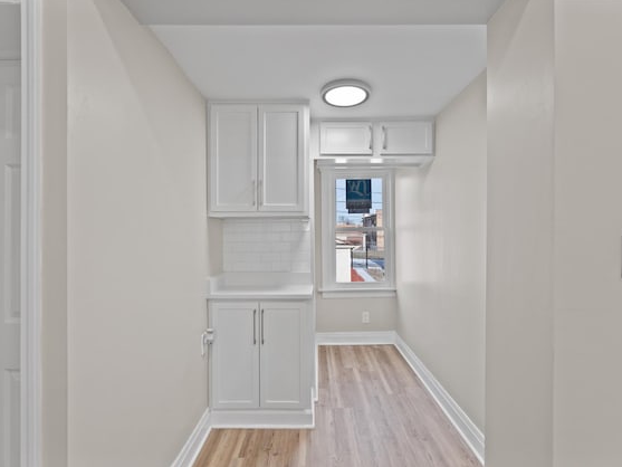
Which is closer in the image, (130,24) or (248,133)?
(130,24)

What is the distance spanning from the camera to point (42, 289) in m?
1.23

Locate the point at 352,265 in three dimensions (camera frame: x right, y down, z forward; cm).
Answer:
(53, 41, 509)

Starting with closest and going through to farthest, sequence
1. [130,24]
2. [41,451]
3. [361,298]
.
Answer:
[41,451] < [130,24] < [361,298]

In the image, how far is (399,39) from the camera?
6.77 ft

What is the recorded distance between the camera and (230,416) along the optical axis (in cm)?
294

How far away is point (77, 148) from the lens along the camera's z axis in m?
1.32

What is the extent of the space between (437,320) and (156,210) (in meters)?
2.45

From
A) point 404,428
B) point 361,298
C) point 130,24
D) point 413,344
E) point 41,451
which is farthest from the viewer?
point 361,298

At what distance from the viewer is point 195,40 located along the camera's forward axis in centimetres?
209

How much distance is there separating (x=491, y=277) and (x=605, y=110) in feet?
2.46

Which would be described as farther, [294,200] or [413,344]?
[413,344]

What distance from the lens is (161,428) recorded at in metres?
2.04

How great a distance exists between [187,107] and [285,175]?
84cm

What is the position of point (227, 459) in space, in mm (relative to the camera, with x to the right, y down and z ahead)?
(-522, 1415, 2512)

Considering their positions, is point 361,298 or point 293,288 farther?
point 361,298

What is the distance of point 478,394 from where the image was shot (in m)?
2.52

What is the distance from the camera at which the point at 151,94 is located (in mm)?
1967

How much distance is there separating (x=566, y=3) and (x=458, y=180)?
5.67 ft

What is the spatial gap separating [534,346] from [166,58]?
7.25 ft

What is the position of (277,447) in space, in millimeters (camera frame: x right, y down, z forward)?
(-219, 1409, 2640)

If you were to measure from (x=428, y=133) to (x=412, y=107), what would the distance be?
0.37m

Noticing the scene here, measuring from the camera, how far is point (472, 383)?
2.60 meters
